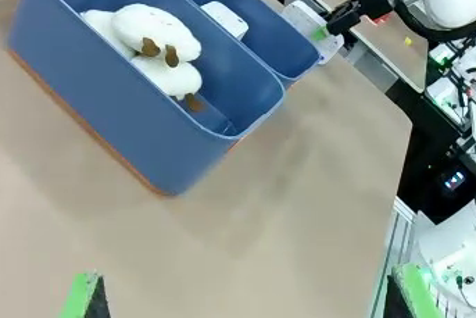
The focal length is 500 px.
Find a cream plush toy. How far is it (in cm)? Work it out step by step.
Pixel: (149, 29)
Endpoints: (116, 14), (199, 55)
Apparent size = sqrt((199 - 116)^2 + (55 - 14)^2) = 93 px
Actual size: about 10.3 cm
Distance = focal length * actual size / apparent size = 500 * 10.3 / 93 = 55.4 cm
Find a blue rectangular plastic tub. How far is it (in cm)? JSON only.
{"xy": [168, 143], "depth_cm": 44.0}
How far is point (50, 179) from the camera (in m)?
0.410
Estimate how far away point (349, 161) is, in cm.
78.2
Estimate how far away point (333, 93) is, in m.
0.939
